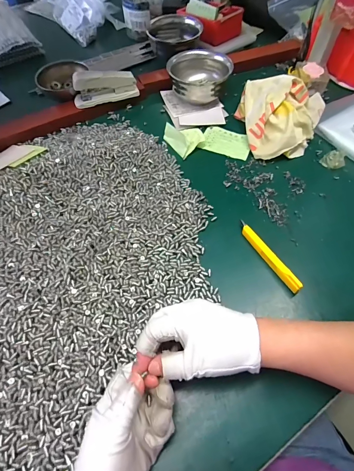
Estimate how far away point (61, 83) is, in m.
0.569
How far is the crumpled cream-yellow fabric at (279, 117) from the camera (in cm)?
50.4
